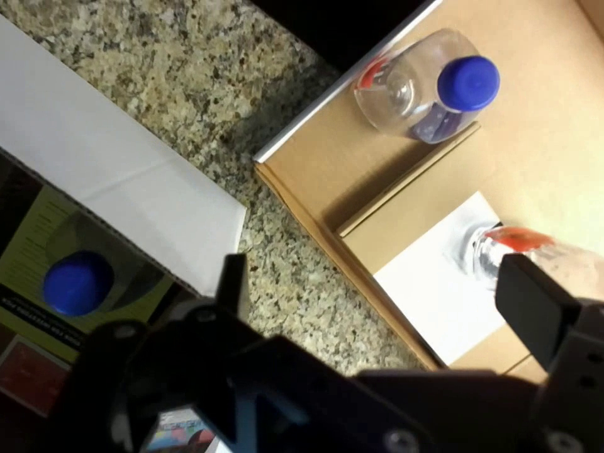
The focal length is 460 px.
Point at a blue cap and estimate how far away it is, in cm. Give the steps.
Location: (470, 74)
Edge pixels: (468, 56), (468, 111)
Span in pixels = 111 - 56 = 55 px
Physical span ≈ 2.9 cm
Depth = focal length · physical span / span in pixels = 460 · 2.9 / 55 = 24.3 cm
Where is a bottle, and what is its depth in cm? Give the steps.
Location: (425, 89)
Edge pixels: (409, 46), (450, 136)
Span in pixels = √((450 - 409)² + (136 - 46)²) = 99 px
Physical span ≈ 6.6 cm
Depth = focal length · physical span / span in pixels = 460 · 6.6 / 99 = 30.7 cm
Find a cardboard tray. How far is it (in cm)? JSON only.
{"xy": [576, 159], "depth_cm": 45.3}
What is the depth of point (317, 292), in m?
0.48
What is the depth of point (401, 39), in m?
0.42
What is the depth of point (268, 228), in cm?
45.8
